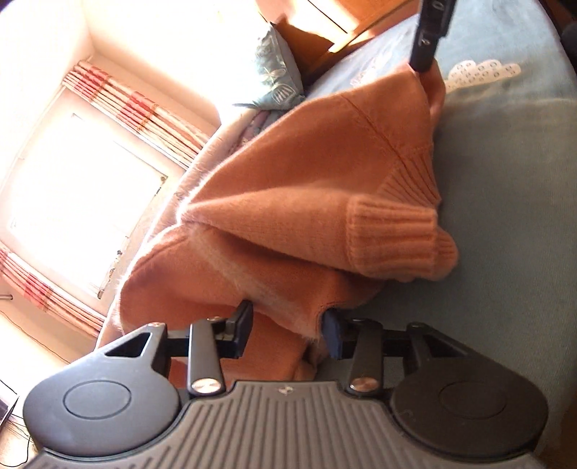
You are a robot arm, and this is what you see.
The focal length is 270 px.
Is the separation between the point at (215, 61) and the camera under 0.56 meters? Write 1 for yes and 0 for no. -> 0
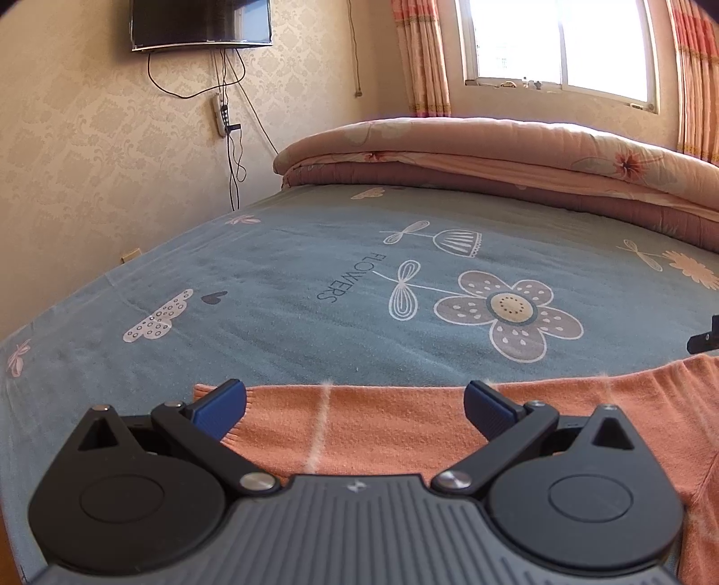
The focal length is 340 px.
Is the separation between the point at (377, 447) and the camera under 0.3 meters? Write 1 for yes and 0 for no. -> 1
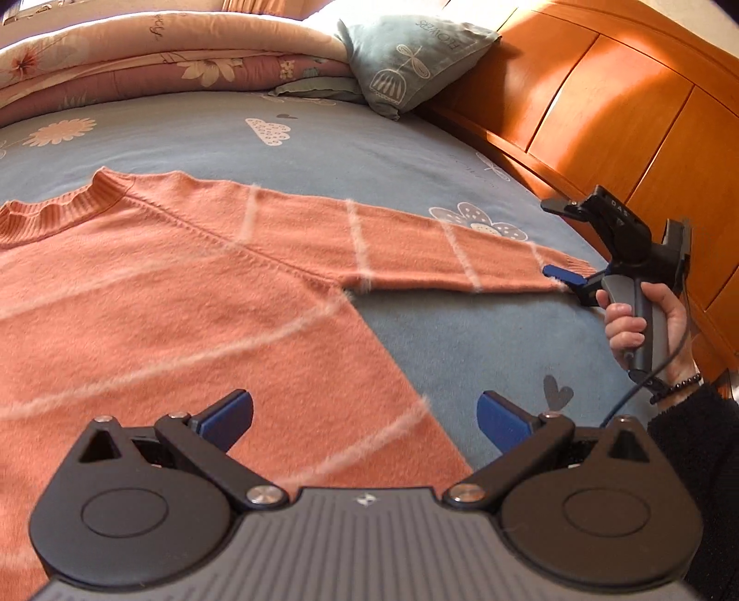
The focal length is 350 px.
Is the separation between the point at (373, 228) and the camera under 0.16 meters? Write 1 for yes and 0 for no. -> 0
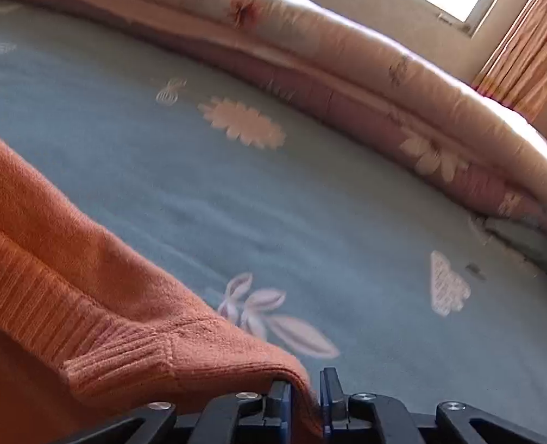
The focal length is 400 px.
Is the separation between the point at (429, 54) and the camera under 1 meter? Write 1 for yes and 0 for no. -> 0
